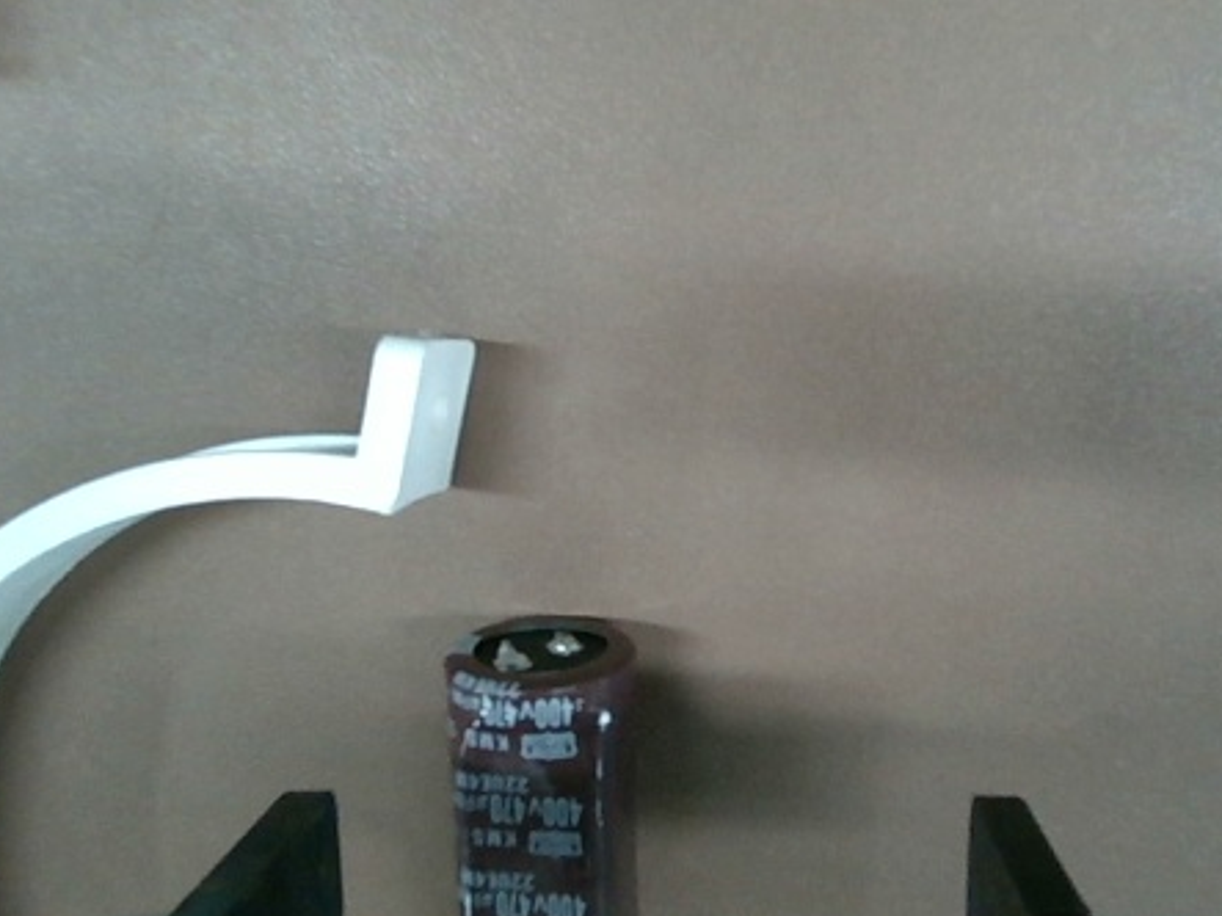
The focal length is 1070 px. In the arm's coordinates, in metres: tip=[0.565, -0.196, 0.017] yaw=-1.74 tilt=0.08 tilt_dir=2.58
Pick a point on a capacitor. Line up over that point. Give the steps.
Capacitor: pixel (542, 831)
Spot straight below the gripper: (665, 783)
Offset right in the image ~ -0.016 m
Offset up in the image ~ 0.006 m (measured in the arm's xy plane; from this camera angle, the point appears below the landing spot)
Image right, in the arm's axes = (cos(yaw), sin(yaw)) = (cos(-1.74), sin(-1.74)) = (-0.168, -0.986)
Image up, in the arm's axes = (-sin(yaw), cos(yaw)) = (0.986, -0.168)
Move = offset right * image right + offset up * image up = -0.016 * (-0.168, -0.986) + 0.006 * (0.986, -0.168) = (0.009, 0.015) m
Target = tip + move = (0.565, -0.196) + (0.009, 0.015) = (0.574, -0.181) m
Length of the move = sqrt(0.009**2 + 0.015**2) = 0.017 m
Lined up before the move (within 0.02 m)? 0.017 < 0.02, so yes
